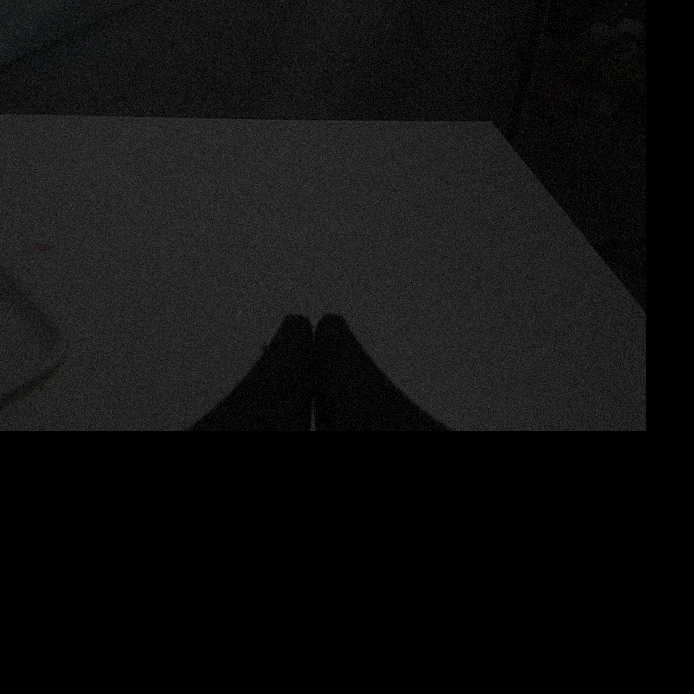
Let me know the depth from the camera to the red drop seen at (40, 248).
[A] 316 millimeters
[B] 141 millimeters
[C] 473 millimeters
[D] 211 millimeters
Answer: [C] 473 millimeters
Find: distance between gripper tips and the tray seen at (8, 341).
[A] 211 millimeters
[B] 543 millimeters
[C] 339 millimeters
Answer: [C] 339 millimeters
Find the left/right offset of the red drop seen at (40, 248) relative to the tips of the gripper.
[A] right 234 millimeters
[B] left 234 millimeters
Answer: [B] left 234 millimeters
